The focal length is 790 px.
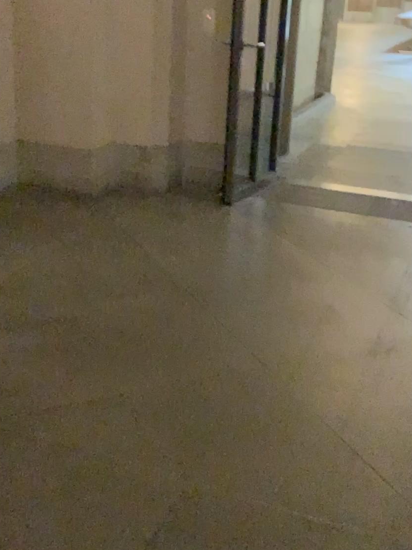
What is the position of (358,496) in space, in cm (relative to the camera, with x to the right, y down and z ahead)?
(45, 66, 240)

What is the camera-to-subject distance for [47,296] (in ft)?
11.9

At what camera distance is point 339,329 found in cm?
345

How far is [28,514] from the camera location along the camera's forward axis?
2251 mm

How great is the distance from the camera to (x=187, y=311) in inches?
140

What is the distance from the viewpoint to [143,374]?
3020 mm

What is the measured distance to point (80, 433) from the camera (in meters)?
2.63

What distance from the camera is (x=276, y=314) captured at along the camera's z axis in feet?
11.7

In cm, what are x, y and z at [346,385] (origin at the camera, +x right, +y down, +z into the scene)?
(53, 41, 301)

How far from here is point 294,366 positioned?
3.13 meters

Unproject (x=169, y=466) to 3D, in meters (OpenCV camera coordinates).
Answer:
(-0.11, 0.59, 2.49)

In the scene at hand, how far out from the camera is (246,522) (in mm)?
2275
